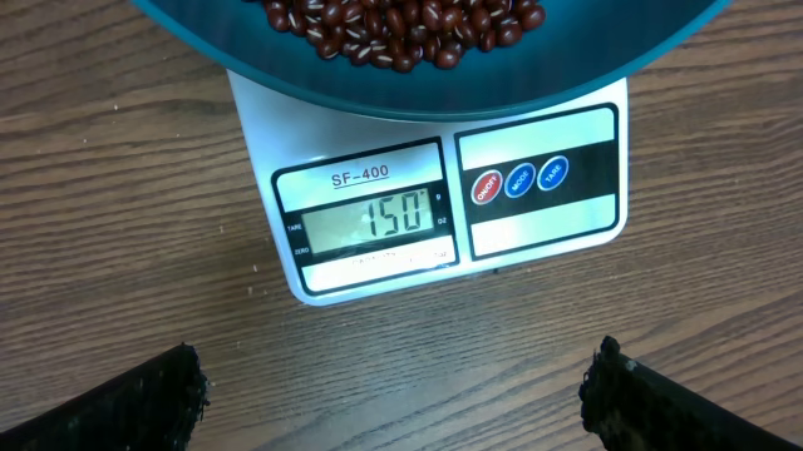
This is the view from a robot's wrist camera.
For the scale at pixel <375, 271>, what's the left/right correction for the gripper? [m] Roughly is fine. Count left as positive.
0.01
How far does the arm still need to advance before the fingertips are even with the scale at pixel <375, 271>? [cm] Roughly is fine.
8
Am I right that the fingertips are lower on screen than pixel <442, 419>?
no
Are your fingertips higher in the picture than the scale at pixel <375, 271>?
no
